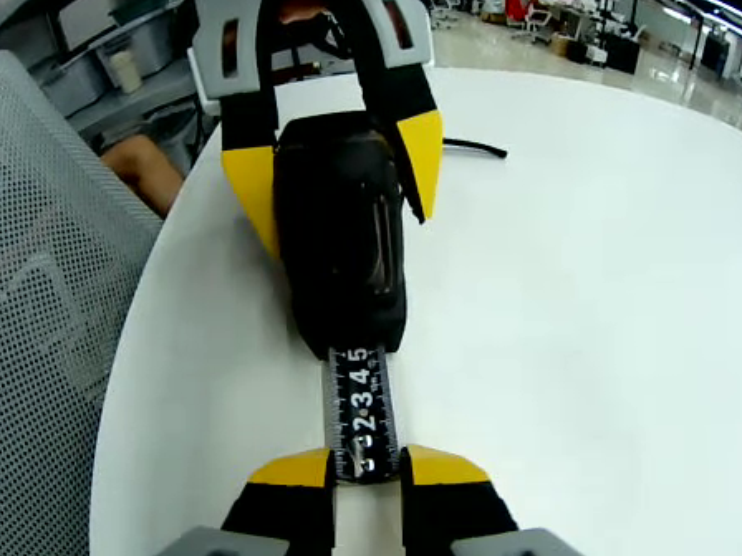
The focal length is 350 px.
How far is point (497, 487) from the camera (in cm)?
11.2
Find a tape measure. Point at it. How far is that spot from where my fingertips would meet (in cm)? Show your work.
Where the fingertips would meet: pixel (381, 445), depth ≈ 12.5 cm
Tape measure: pixel (363, 442), depth ≈ 11.2 cm
Ahead = object depth − fingertip depth = 11.2 − 12.5 = -1.3 cm
Right of the fingertips ≈ -0.7 cm
Down from the fingertips ≈ -0.8 cm
Distance = √(ahead² + right² + down²) = √((-1.3)² + (-0.7)² + (-0.8)²) = 1.7 cm
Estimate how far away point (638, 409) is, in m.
0.12
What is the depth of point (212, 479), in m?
0.12
